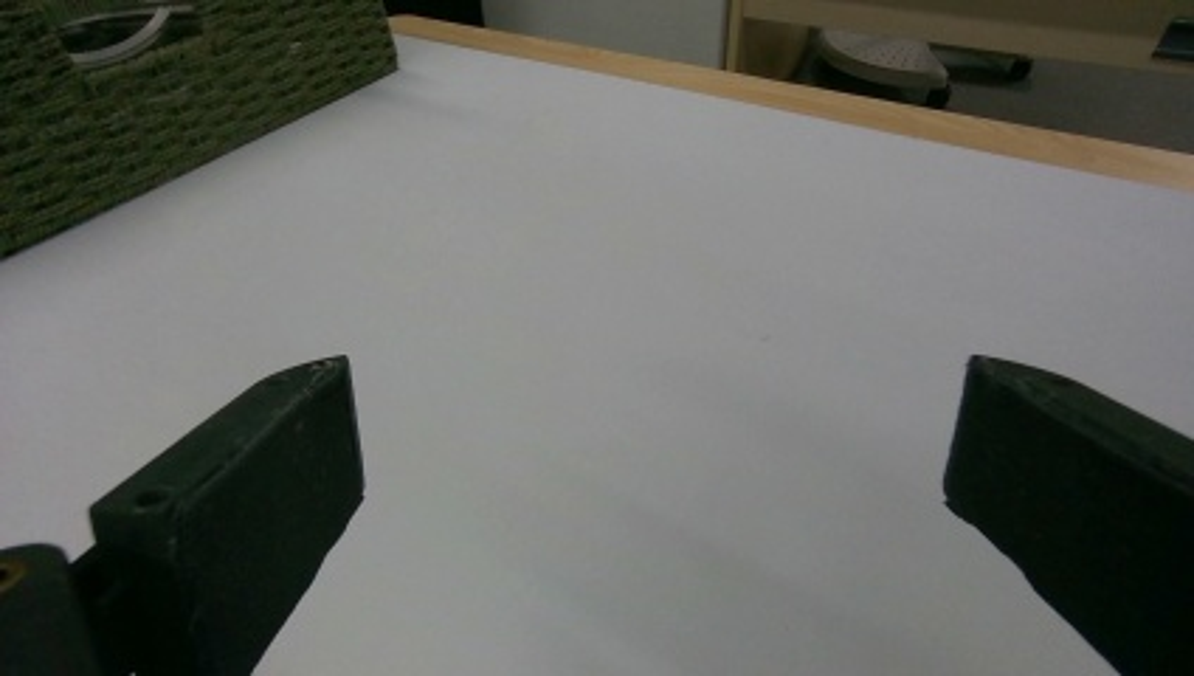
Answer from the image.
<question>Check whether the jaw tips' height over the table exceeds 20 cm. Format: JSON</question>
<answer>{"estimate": false}</answer>
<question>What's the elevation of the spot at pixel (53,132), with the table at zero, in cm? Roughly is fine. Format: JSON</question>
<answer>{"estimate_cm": 5}</answer>
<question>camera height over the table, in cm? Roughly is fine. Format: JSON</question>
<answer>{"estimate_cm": 20}</answer>
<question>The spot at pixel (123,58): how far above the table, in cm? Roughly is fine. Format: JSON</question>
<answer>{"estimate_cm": 8}</answer>
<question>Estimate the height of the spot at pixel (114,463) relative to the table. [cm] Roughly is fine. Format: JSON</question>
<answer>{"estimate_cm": 0}</answer>
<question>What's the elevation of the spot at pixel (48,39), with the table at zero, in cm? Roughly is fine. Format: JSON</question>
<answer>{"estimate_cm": 10}</answer>
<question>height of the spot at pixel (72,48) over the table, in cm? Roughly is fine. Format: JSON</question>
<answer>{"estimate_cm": 9}</answer>
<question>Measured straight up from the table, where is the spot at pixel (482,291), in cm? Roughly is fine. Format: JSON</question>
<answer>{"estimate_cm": 0}</answer>
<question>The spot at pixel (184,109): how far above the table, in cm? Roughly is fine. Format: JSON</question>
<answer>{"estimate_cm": 4}</answer>
